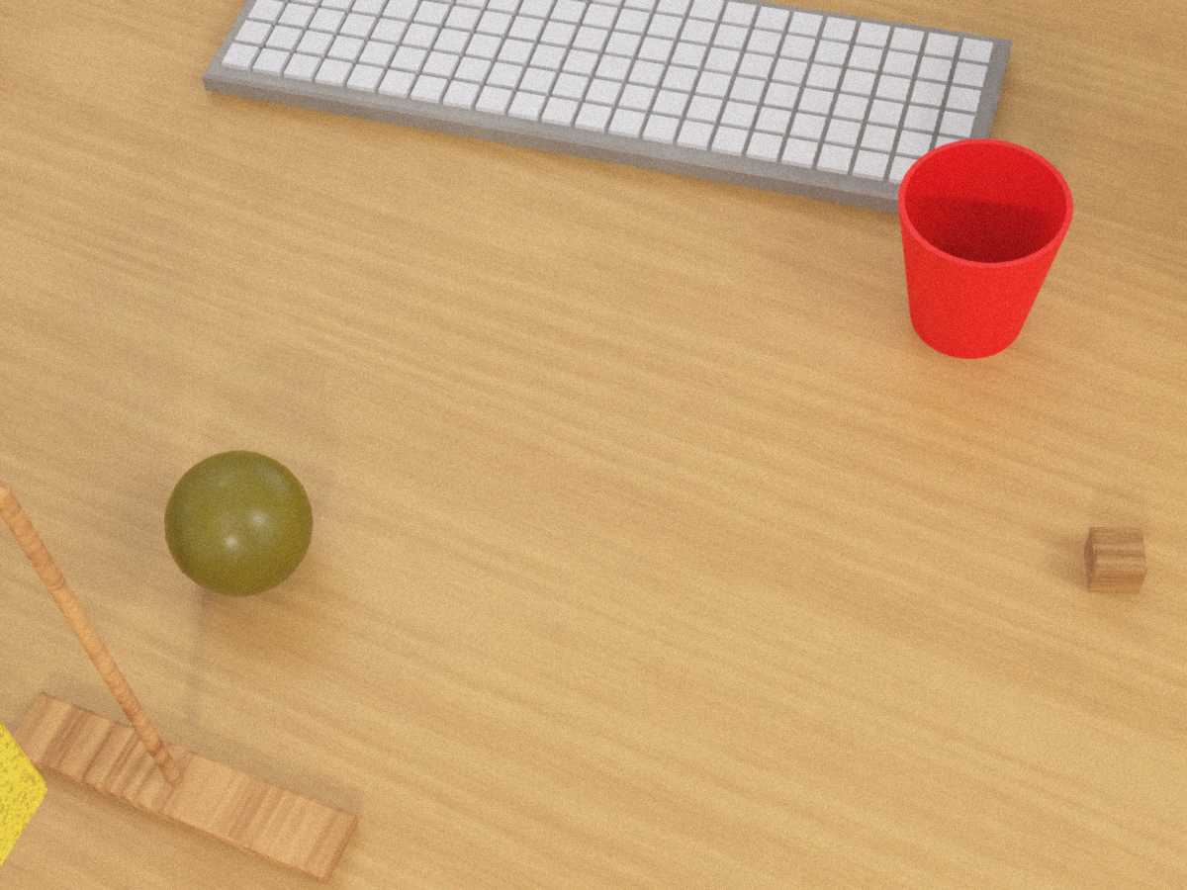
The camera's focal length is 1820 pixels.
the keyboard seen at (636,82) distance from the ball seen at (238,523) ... 14.0 inches
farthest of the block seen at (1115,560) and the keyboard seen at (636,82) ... the keyboard
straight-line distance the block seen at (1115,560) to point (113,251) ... 21.2 inches
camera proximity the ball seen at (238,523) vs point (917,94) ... the ball seen at (238,523)
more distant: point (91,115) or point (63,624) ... point (91,115)
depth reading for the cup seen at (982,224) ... 35.5 inches
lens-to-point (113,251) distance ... 38.4 inches
